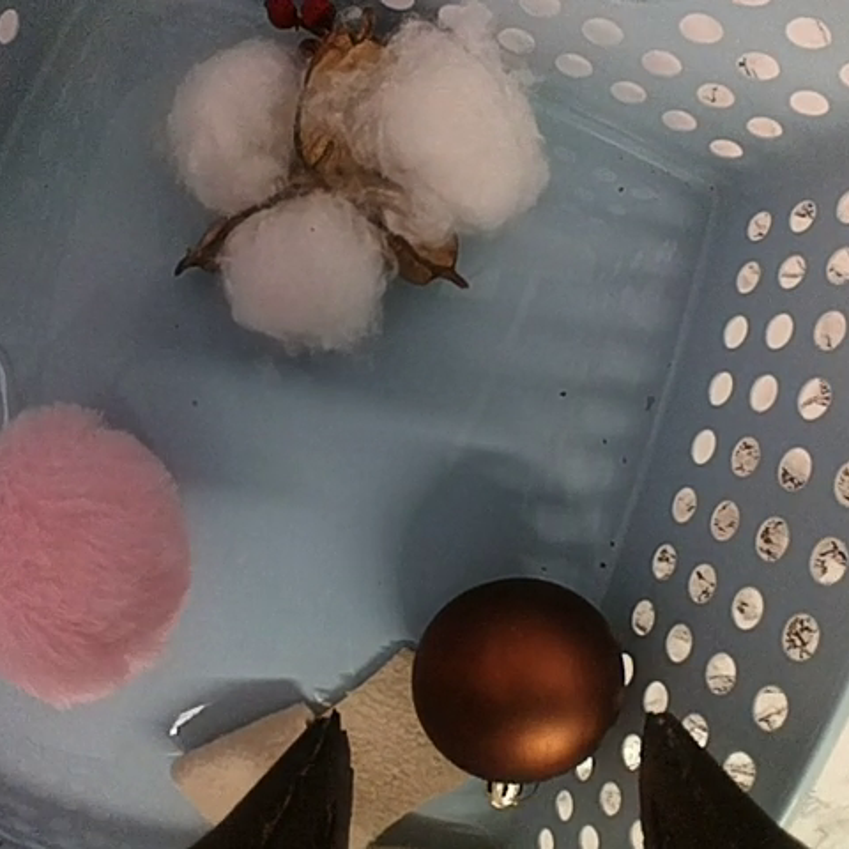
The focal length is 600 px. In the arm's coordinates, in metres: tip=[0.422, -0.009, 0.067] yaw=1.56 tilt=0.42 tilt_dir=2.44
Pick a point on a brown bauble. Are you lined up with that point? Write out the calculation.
Brown bauble: at (519, 681)
Going straight down, the gripper lands at: (472, 702)
Offset right in the image ≈ 0.009 m
Offset up in the image ≈ 0.004 m
Image right, in the arm's axes = (cos(yaw), sin(yaw)) = (cos(1.56), sin(1.56)) = (0.011, 1.000)
Image up, in the arm's axes = (-sin(yaw), cos(yaw)) = (-1.000, 0.011)
Move = offset right * image right + offset up * image up = 0.009 * (0.011, 1.000) + 0.004 * (-1.000, 0.011) = (-0.004, 0.009) m
Target = tip + move = (0.422, -0.009) + (-0.004, 0.009) = (0.418, 0.000) m
Distance to move = sqrt((-0.004)^2 + 0.009^2) = 0.010 m
Lined up (within 0.02 m)? 0.010 < 0.02, so yes
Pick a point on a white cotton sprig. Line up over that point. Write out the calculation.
White cotton sprig: at (354, 151)
Going straight down, the gripper lands at: (472, 702)
Offset right in the image ≈ -0.017 m
Offset up in the image ≈ 0.108 m
Image right, in the arm's axes = (cos(yaw), sin(yaw)) = (cos(1.56), sin(1.56)) = (0.011, 1.000)
Image up, in the arm's axes = (-sin(yaw), cos(yaw)) = (-1.000, 0.011)
Move = offset right * image right + offset up * image up = -0.017 * (0.011, 1.000) + 0.108 * (-1.000, 0.011) = (-0.108, -0.016) m
Target = tip + move = (0.422, -0.009) + (-0.108, -0.016) = (0.314, -0.025) m
Distance to move = sqrt((-0.108)^2 + (-0.016)^2) = 0.109 m
Already lined up (within 0.02 m)? 0.109 >= 0.02, so no
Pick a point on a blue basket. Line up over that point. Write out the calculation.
Blue basket: at (796, 319)
Going straight down, the gripper lands at: (472, 702)
Offset right in the image ≈ 0.076 m
Offset up in the image ≈ 0.074 m
Image right, in the arm's axes = (cos(yaw), sin(yaw)) = (cos(1.56), sin(1.56)) = (0.011, 1.000)
Image up, in the arm's axes = (-sin(yaw), cos(yaw)) = (-1.000, 0.011)
Move = offset right * image right + offset up * image up = 0.076 * (0.011, 1.000) + 0.074 * (-1.000, 0.011) = (-0.073, 0.077) m
Target = tip + move = (0.422, -0.009) + (-0.073, 0.077) = (0.349, 0.068) m
Distance to move = sqrt((-0.073)^2 + 0.077^2) = 0.106 m
Already lined up (within 0.02 m)? 0.106 >= 0.02, so no
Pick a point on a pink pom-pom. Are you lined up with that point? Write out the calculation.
Pink pom-pom: at (62, 552)
Going straight down, the gripper lands at: (472, 702)
Offset right in the image ≈ -0.073 m
Offset up in the image ≈ 0.035 m
Image right, in the arm's axes = (cos(yaw), sin(yaw)) = (cos(1.56), sin(1.56)) = (0.011, 1.000)
Image up, in the arm's axes = (-sin(yaw), cos(yaw)) = (-1.000, 0.011)
Move = offset right * image right + offset up * image up = -0.073 * (0.011, 1.000) + 0.035 * (-1.000, 0.011) = (-0.036, -0.073) m
Target = tip + move = (0.422, -0.009) + (-0.036, -0.073) = (0.386, -0.082) m
Distance to move = sqrt((-0.036)^2 + (-0.073)^2) = 0.081 m
Lined up (within 0.02 m)? 0.081 >= 0.02, so no
